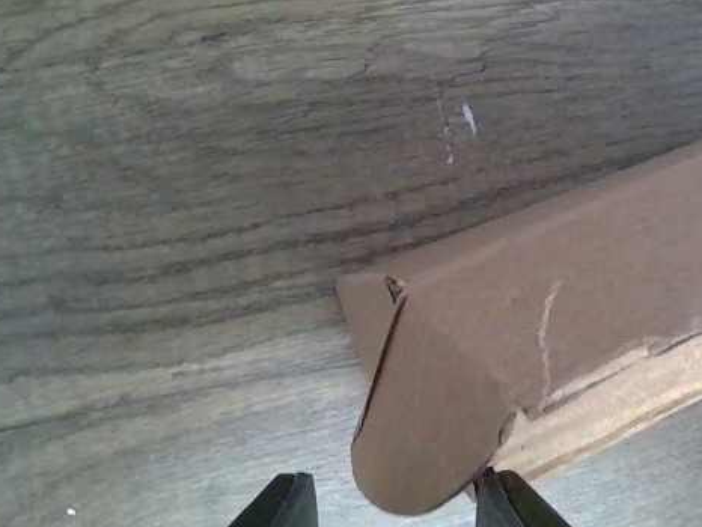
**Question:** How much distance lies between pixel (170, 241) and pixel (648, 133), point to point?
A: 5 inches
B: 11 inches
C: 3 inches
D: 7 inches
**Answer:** D

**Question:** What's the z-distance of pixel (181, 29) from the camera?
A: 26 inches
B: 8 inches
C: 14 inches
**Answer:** B

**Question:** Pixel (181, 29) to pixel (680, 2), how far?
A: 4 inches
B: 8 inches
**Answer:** B

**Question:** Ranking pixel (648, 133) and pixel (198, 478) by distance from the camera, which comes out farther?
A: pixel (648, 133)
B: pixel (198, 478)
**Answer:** A

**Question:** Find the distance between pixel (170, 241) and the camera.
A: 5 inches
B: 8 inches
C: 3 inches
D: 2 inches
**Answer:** B

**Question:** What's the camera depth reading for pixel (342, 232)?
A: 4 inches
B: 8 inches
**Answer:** B

